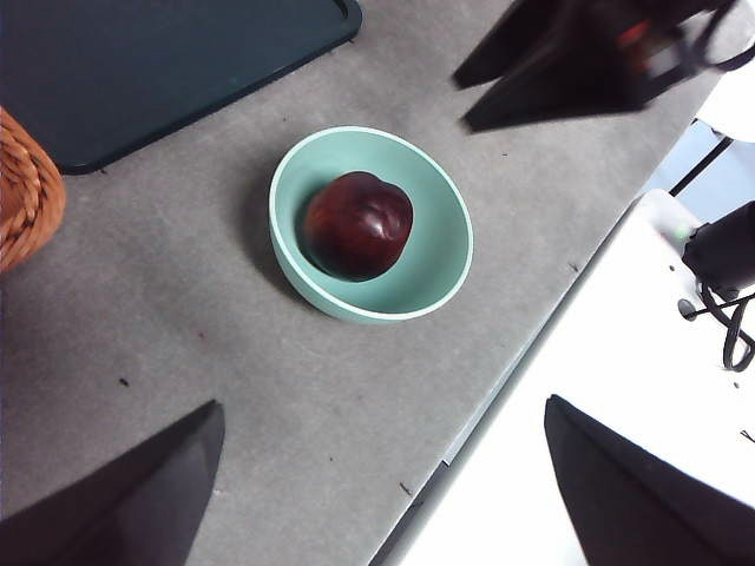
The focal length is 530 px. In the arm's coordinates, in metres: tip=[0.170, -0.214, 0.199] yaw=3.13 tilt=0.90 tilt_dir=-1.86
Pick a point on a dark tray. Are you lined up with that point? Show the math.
Dark tray: at (153, 60)
Spot straight below the gripper: (272, 502)
Offset right in the image ~ -0.103 m
Offset up in the image ~ 0.253 m
Image right, in the arm's axes = (cos(yaw), sin(yaw)) = (cos(3.13), sin(3.13)) = (-1.000, 0.012)
Image up, in the arm's axes = (-sin(yaw), cos(yaw)) = (-0.012, -1.000)
Move = offset right * image right + offset up * image up = -0.103 * (-1.000, 0.012) + 0.253 * (-0.012, -1.000) = (0.100, -0.254) m
Target = tip + move = (0.170, -0.214) + (0.100, -0.254) = (0.270, -0.468) m
Distance to move = sqrt(0.100**2 + (-0.254)**2) = 0.273 m
Lined up (within 0.02 m)? 0.273 >= 0.02, so no
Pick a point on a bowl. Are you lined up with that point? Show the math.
Bowl: at (439, 242)
Spot straight below the gripper: (272, 502)
Offset right in the image ~ 0.083 m
Offset up in the image ~ 0.150 m
Image right, in the arm's axes = (cos(yaw), sin(yaw)) = (cos(3.13), sin(3.13)) = (-1.000, 0.012)
Image up, in the arm's axes = (-sin(yaw), cos(yaw)) = (-0.012, -1.000)
Move = offset right * image right + offset up * image up = 0.083 * (-1.000, 0.012) + 0.150 * (-0.012, -1.000) = (-0.085, -0.149) m
Target = tip + move = (0.170, -0.214) + (-0.085, -0.149) = (0.085, -0.363) m
Distance to move = sqrt((-0.085)**2 + (-0.149)**2) = 0.172 m
Lined up (within 0.02 m)? 0.172 >= 0.02, so no
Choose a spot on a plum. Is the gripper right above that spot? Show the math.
Plum: at (360, 224)
Spot straight below the gripper: (272, 502)
Offset right in the image ~ 0.024 m
Offset up in the image ~ 0.133 m
Image right, in the arm's axes = (cos(yaw), sin(yaw)) = (cos(3.13), sin(3.13)) = (-1.000, 0.012)
Image up, in the arm's axes = (-sin(yaw), cos(yaw)) = (-0.012, -1.000)
Move = offset right * image right + offset up * image up = 0.024 * (-1.000, 0.012) + 0.133 * (-0.012, -1.000) = (-0.026, -0.133) m
Target = tip + move = (0.170, -0.214) + (-0.026, -0.133) = (0.144, -0.347) m
Distance to move = sqrt((-0.026)**2 + (-0.133)**2) = 0.136 m
Lined up (within 0.02 m)? 0.136 >= 0.02, so no
